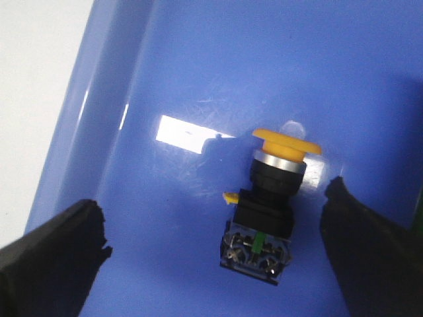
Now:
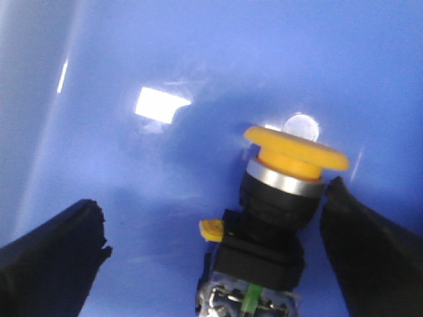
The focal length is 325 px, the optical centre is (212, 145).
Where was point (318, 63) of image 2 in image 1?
[303, 86]
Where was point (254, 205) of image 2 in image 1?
[259, 179]
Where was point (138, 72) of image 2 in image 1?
[180, 94]
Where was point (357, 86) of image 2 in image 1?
[331, 101]
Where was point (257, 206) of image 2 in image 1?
[261, 180]
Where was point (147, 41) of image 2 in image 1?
[186, 73]
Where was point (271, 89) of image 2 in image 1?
[271, 104]
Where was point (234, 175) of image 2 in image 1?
[246, 164]
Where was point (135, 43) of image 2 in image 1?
[178, 75]
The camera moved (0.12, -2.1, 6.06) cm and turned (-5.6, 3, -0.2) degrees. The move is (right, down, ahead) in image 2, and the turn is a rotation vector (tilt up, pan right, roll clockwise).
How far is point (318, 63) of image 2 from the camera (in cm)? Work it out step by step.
In image 1: (303, 86)
Lens distortion: small
With the camera's turn undone = (303, 86) rotated by (5.6, -3, 0.2) degrees = (287, 54)
Shift in x = 287 − 318 = -31 px
Pixels from centre = 287 − 212 = 75 px
Depth = (focal length × move right − pixels from centre × move ahead) ÷ shift = (325 × 0.12 − 75 × 6.06) ÷ (-31) = (39 − 454.5) ÷ (-31) = -415.5 ÷ (-31) = 13.4 cm
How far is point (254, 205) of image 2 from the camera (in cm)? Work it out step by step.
In image 1: (259, 179)
Lens distortion: small
With the camera's turn undone = (259, 179) rotated by (5.6, -3, 0.2) degrees = (241, 147)
Shift in y = 147 − 205 = -58 px
Pixels from centre = 147 − 145 = 2 px
Depth = (focal length × move down − pixels from centre × move ahead) ÷ shift = (325 × (-2.1) − 2 × 6.06) ÷ (-58) = (-682.5 − 12.12) ÷ (-58) = -694.62 ÷ (-58) = 12.0 cm
